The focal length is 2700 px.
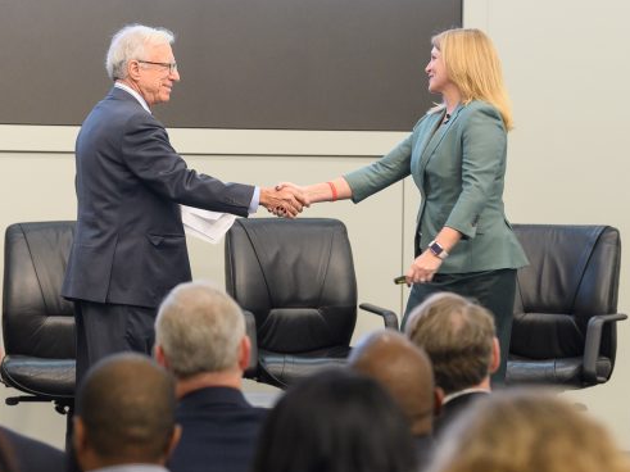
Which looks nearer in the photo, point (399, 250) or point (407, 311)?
point (407, 311)

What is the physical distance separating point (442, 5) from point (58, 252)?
254 cm

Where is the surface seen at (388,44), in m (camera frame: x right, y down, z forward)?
(0.33, -0.86, 12.10)

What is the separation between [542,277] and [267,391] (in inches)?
65.4

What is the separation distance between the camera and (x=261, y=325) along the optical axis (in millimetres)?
10722

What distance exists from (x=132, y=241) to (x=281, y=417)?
5.40 m

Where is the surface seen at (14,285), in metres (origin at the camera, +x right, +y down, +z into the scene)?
(-1.15, 0.19, 10.31)

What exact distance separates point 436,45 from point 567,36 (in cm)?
320

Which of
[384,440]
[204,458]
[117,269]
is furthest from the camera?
[117,269]

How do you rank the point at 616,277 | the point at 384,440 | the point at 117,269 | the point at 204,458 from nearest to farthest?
1. the point at 384,440
2. the point at 204,458
3. the point at 117,269
4. the point at 616,277

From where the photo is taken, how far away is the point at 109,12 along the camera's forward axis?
1151cm

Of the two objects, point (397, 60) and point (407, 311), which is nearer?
point (407, 311)

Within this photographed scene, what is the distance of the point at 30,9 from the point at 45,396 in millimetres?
2128

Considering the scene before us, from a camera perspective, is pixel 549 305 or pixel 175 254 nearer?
pixel 175 254

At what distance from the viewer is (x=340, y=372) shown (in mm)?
3668

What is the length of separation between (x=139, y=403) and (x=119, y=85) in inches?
203

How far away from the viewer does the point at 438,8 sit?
39.8 ft

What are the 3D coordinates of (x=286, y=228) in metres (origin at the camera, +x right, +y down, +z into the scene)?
(-0.11, -0.03, 10.89)

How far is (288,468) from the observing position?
3418 mm

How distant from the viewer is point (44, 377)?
9717mm

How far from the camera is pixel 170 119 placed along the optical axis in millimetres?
11609

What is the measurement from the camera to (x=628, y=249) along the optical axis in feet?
40.5

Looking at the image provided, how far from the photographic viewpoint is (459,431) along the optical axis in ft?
8.14
